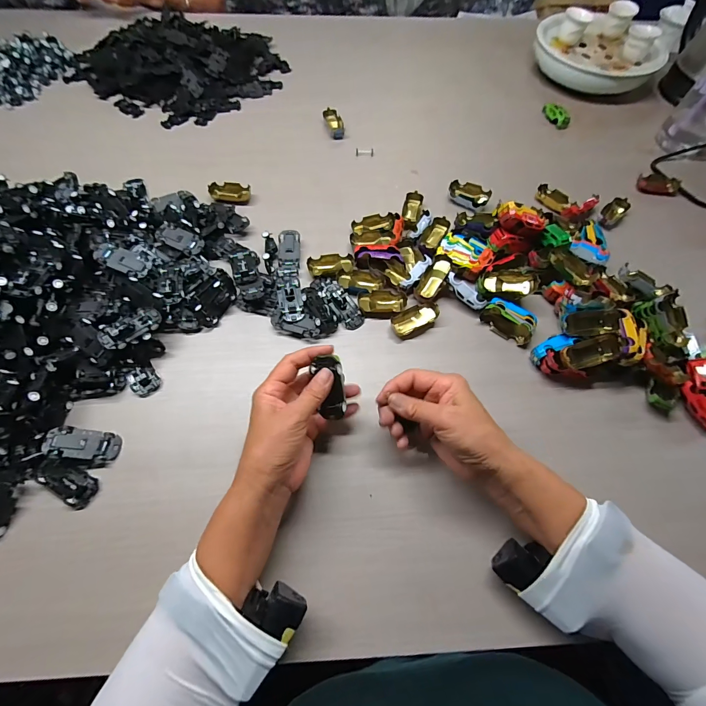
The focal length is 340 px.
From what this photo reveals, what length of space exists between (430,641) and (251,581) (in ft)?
0.522

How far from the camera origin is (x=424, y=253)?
1.565 feet

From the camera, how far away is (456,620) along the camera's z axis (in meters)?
0.296

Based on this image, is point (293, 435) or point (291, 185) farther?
point (291, 185)

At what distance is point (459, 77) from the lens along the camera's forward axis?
714 millimetres

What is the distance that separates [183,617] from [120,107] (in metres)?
0.810

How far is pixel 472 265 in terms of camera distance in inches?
18.31

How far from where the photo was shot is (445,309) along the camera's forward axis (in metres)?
0.459

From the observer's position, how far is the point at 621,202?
1.789ft

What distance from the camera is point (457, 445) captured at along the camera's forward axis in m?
0.297

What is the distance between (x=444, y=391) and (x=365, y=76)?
2.309 ft

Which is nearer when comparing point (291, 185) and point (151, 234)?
point (151, 234)

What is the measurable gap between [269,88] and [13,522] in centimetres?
77.8

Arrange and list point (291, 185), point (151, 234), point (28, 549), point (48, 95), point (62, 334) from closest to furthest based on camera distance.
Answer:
point (28, 549) → point (62, 334) → point (151, 234) → point (291, 185) → point (48, 95)

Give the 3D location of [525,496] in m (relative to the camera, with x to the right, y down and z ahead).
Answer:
(0.146, 0.121, 0.291)

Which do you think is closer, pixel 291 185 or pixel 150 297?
pixel 150 297

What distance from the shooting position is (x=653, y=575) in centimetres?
26.4

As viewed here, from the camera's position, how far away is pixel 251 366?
1.379 feet

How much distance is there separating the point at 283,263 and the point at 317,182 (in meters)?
0.186

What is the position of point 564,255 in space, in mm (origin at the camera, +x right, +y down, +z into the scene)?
(281, -129, 457)

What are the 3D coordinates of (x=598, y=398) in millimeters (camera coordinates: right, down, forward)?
(297, 54, 415)

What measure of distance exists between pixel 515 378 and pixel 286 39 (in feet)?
2.821

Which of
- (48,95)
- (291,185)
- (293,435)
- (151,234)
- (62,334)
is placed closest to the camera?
(293,435)
